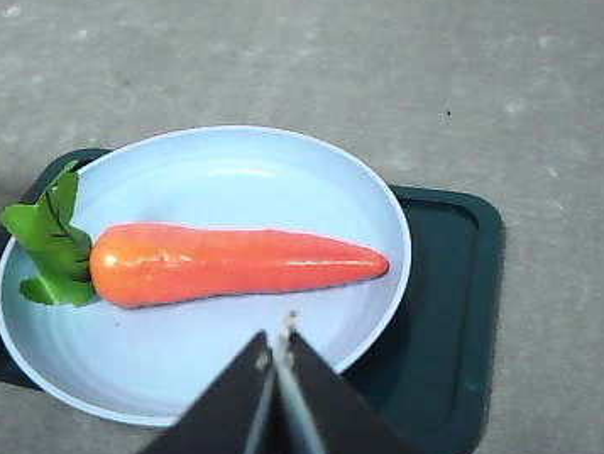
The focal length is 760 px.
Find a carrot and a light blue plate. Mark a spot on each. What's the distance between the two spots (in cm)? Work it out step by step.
Carrot: pixel (144, 265), depth ≈ 35.3 cm
Light blue plate: pixel (132, 366), depth ≈ 35.0 cm
Difference across the image ≈ 4.7 cm
Depth difference = 35.3 − 35.0 = 0.3 cm
Distance = √(difference across the image² + depth difference²) = √(4.7² + 0.3²) = 4.7 cm
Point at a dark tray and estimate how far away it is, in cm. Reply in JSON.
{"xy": [422, 375], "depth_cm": 33.9}
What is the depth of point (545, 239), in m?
0.40
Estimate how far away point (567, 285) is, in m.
0.38
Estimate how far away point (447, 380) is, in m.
0.34
